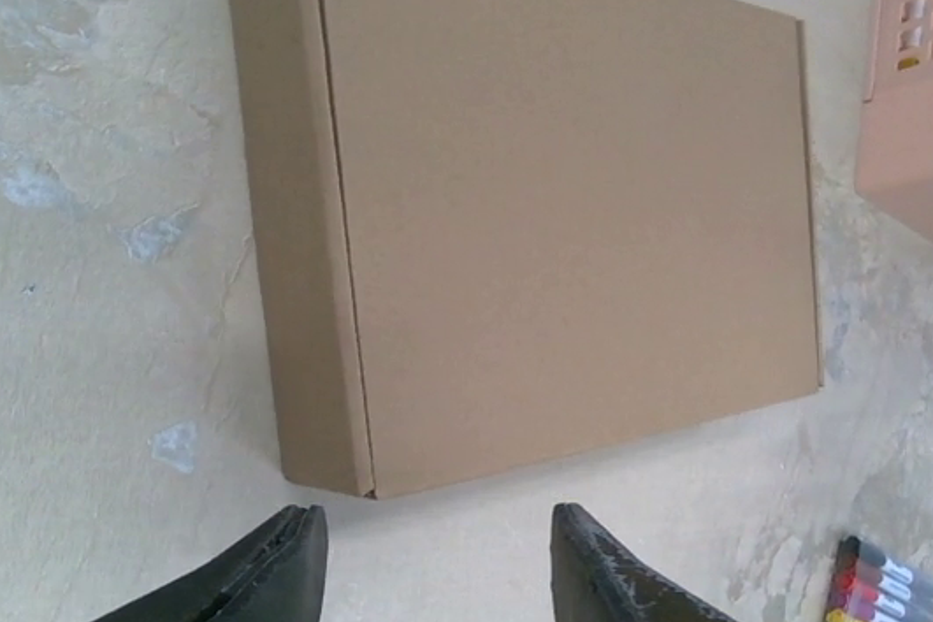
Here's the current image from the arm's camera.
- does the tool need to go right to center on the box seen at (x=522, y=122)
True or false?
- true
- Please estimate how far the box seen at (x=522, y=122) lies ahead of the gripper tips along its pointing axis.
- approximately 16.3 cm
